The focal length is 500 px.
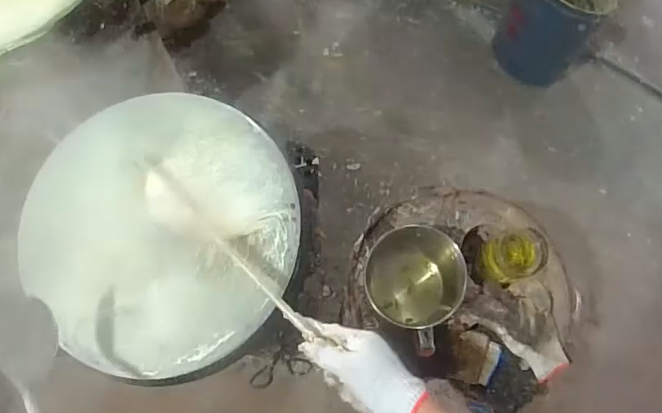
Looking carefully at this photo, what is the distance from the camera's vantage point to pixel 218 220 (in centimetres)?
60.7

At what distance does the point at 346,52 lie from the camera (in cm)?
160.9

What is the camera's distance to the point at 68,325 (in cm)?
56.4

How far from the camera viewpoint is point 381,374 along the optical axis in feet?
1.569

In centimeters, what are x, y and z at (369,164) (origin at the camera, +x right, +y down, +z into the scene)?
(11.7, -12.6, 149.2)

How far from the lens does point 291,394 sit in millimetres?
1262

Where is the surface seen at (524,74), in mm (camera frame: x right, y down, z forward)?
(681, -485, 1630)

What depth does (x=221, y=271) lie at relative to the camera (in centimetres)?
59.4

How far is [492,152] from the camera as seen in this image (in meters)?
1.535

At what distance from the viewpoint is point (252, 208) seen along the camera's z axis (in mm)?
620

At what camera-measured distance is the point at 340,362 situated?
495mm

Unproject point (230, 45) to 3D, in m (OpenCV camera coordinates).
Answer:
(-0.308, -0.542, 1.579)
